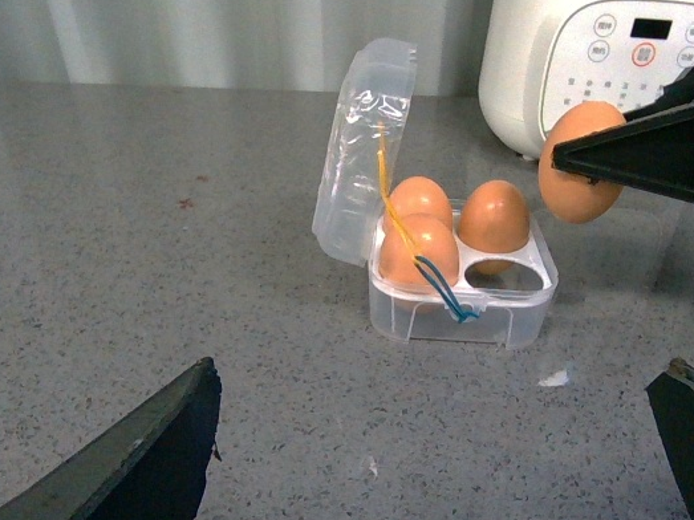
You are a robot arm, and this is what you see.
How far are the tips of the gripper jaws from the box located at (511, 301)?
Answer:
16.5 cm away.
How far are the tips of the gripper jaws from the egg located at (496, 215)?
Answer:
20.4 cm away.
